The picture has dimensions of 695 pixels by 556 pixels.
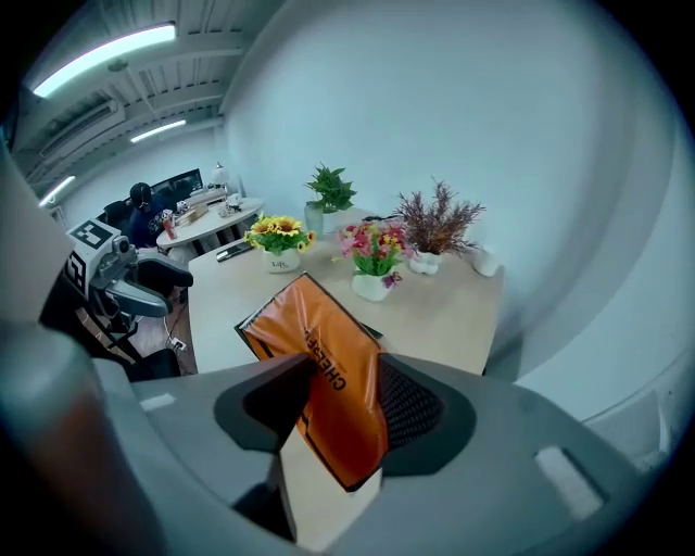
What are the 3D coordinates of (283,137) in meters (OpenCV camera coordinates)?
(-0.599, -1.346, 1.264)

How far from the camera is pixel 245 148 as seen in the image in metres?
2.01

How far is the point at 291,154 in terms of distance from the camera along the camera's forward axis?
1.29 m

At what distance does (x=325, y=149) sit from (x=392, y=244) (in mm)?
1085

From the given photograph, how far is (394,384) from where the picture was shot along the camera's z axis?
0.247 ft

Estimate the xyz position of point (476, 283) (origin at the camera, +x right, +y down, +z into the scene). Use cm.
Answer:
(44.7, 3.3, 46.8)

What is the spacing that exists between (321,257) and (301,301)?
0.48 m

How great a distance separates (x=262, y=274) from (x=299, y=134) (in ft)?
4.36

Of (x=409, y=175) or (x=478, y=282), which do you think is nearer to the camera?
(x=478, y=282)

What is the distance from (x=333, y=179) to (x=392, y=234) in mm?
458

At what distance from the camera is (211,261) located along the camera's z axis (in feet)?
1.92

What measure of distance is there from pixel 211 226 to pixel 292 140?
103.2 cm

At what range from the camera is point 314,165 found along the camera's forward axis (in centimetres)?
115.0

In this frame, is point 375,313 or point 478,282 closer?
point 375,313

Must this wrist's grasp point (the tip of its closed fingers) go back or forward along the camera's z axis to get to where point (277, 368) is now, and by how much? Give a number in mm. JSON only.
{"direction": "back", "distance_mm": 35}

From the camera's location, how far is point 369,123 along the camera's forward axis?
69.5 cm

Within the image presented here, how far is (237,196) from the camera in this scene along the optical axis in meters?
1.32

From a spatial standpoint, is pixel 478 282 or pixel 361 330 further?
pixel 478 282

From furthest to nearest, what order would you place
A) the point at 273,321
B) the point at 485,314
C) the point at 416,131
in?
1. the point at 416,131
2. the point at 485,314
3. the point at 273,321

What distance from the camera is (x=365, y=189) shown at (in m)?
0.93

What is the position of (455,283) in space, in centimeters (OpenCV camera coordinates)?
(36.0, 3.1, 47.2)

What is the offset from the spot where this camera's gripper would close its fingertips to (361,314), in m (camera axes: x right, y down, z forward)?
(0.046, 0.046, 0.287)

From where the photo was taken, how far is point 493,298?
0.41 metres

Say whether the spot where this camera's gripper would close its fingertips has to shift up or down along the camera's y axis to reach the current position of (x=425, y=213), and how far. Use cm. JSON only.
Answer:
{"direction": "up", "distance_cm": 22.4}

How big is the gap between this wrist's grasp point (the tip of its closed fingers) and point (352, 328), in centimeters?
2.0

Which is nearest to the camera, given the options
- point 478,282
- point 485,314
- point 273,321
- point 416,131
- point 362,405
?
point 362,405

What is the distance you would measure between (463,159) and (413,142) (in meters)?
0.24
